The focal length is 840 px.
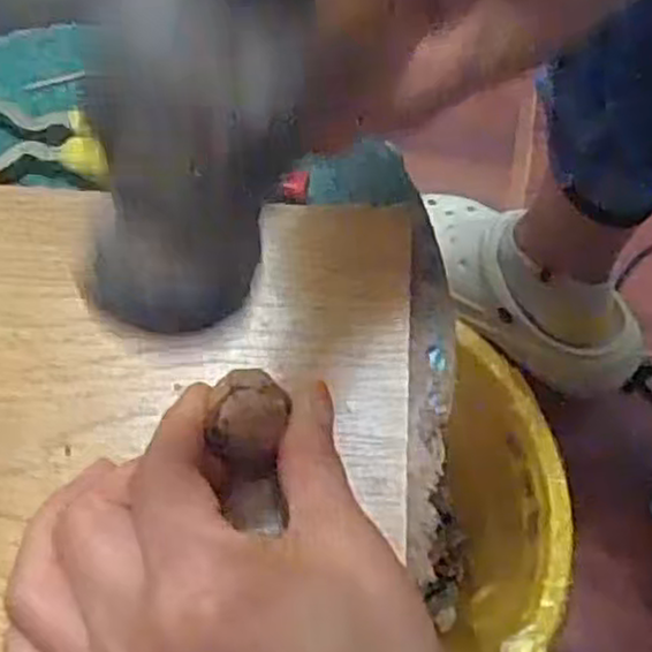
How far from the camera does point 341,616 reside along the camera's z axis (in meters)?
0.202

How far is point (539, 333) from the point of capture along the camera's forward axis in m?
0.685

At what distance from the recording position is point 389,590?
0.692 feet

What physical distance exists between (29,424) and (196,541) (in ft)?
0.313

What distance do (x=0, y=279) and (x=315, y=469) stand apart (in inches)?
5.20

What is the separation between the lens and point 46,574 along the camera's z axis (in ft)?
0.739

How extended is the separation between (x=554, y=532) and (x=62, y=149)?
31.9 centimetres

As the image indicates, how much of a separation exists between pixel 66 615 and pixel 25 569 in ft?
0.065

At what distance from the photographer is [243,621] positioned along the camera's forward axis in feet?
0.633

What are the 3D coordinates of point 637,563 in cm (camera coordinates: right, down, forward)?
(25.6, 19.6, 69.5)

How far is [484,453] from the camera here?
505 millimetres

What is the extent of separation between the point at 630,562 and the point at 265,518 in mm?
524

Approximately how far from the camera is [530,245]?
64.1cm

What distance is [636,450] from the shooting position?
2.406 feet

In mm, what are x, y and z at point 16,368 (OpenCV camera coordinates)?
(-103, 14, 275)

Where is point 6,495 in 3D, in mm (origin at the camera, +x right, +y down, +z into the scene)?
(-101, 53, 261)

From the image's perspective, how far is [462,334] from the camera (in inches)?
19.86
